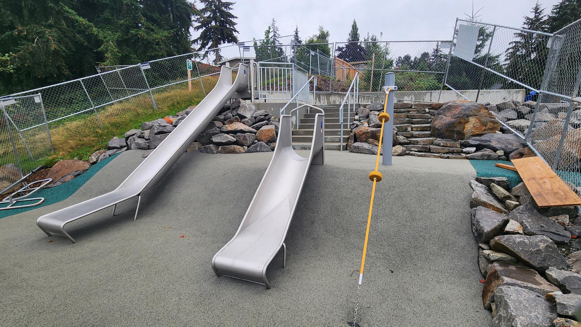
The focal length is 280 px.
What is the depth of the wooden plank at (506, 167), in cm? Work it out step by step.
Edge pixels: (495, 164), (516, 169)
Real size ≈ 33.2 cm
Size in pixels = √((516 − 495)² + (169 − 164)²) = 22 px
Depth = focal length × real size ÷ size in pixels = 280 × 33.2 ÷ 22 = 422.5 cm
